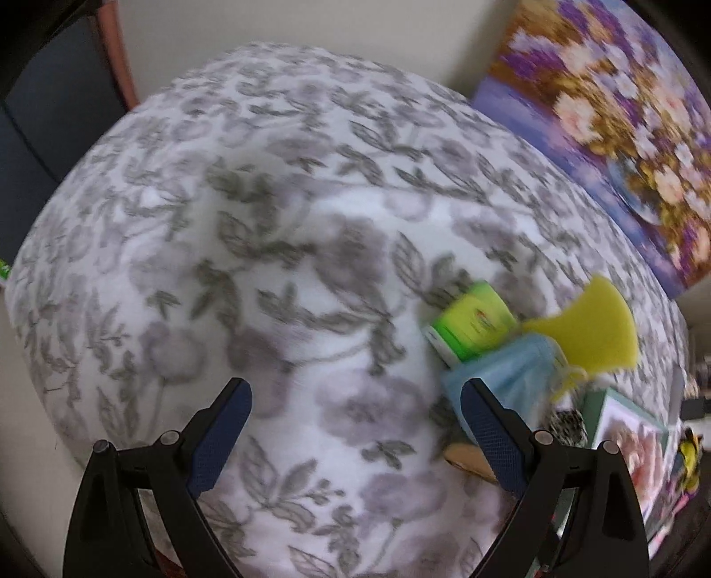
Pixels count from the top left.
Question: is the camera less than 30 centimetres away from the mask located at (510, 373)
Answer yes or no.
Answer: yes

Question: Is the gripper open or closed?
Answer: It is open.

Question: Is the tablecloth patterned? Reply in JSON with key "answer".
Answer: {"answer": "yes"}

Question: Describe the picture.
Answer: A black gripper with blue pads hovers over a table with a grey floral cloth, with a few small items including a green box and blue and yellow masks on the right, and a flower painting behind.

